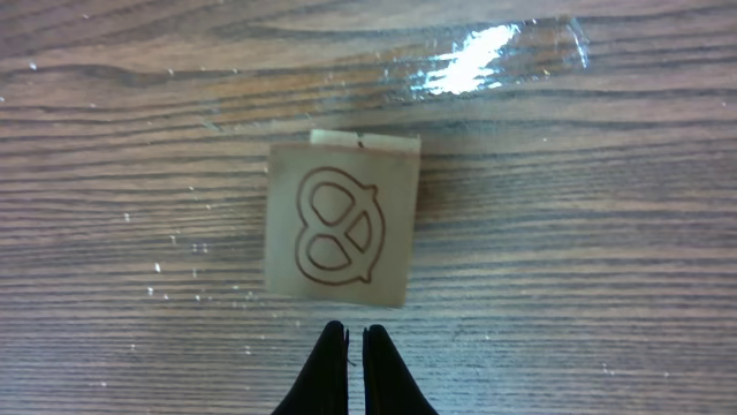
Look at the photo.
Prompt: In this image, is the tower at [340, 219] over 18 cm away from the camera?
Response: no

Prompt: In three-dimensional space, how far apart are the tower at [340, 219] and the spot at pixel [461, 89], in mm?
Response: 75 mm

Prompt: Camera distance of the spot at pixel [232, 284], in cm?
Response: 14.6 cm

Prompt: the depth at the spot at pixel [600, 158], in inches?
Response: 4.8 in

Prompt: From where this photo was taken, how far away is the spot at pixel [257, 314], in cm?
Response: 14.7 cm

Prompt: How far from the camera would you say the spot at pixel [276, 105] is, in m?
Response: 0.132 m

